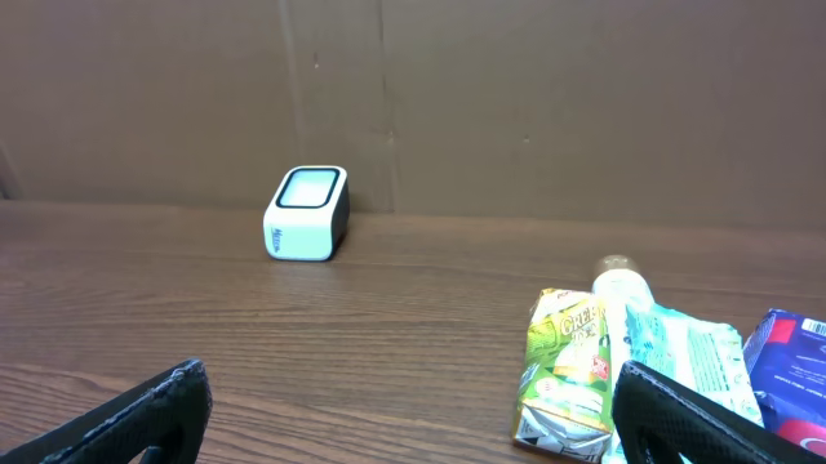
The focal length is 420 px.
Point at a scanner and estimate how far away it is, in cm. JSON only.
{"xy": [307, 212], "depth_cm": 51.5}
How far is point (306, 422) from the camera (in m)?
0.308
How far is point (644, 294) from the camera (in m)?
0.358
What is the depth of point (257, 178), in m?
0.693
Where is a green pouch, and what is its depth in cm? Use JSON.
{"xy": [573, 371], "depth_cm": 27.2}
